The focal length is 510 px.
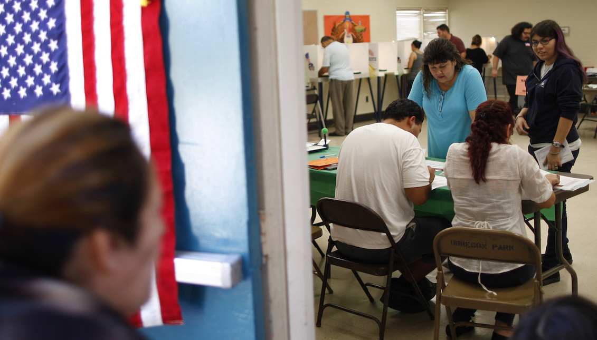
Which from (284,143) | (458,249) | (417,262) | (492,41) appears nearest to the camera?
(284,143)

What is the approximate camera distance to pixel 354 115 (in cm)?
977

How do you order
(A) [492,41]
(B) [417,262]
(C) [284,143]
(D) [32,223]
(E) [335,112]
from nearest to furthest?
(D) [32,223], (C) [284,143], (B) [417,262], (E) [335,112], (A) [492,41]

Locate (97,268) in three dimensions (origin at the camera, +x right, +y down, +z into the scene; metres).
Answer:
(-0.22, 0.11, 0.55)

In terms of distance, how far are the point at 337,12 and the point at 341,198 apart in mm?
7448

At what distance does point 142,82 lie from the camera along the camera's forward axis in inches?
54.9

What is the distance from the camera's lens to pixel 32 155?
0.53m

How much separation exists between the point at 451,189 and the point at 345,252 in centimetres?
61

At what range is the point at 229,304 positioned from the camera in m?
1.46

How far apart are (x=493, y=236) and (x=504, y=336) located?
576 millimetres

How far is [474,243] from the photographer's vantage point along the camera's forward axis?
6.77 ft

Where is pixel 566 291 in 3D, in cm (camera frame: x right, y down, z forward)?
(154, 70, 295)

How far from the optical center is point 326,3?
30.3ft

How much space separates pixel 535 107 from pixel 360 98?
6.97 metres

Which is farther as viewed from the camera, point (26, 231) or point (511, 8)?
point (511, 8)

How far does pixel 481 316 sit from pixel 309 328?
61.0 inches

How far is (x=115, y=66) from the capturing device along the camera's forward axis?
1429mm

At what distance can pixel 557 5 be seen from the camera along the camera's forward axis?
404 inches

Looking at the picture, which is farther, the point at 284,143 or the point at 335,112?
the point at 335,112

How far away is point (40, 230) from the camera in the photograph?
0.52 m

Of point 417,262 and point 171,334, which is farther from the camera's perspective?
point 417,262

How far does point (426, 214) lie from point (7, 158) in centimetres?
245

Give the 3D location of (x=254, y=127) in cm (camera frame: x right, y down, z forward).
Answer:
(-12, -11, 138)
